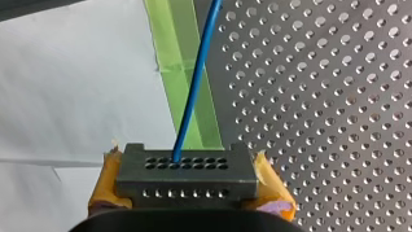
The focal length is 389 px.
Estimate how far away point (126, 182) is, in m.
0.112
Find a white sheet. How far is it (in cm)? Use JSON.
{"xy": [45, 89], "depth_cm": 47.3}
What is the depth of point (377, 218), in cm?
42.2
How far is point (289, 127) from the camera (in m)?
0.406
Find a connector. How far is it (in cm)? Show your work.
Location: (186, 174)
Endpoints: (118, 175), (255, 175)
Span in the image = 255 − 118 = 137 px
True span ≈ 4.0 cm
Distance = focal length × true span / span in the image = 389 × 4.0 / 137 = 11.4 cm
